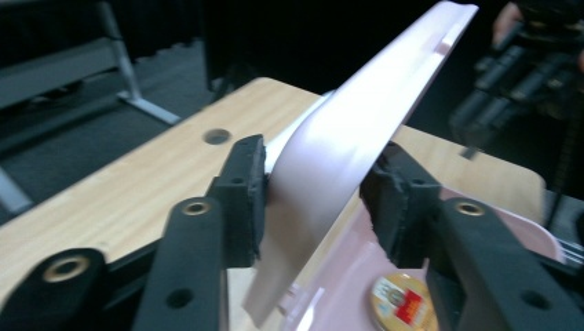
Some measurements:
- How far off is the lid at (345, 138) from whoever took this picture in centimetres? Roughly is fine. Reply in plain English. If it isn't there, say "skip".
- It's 9 centimetres away.
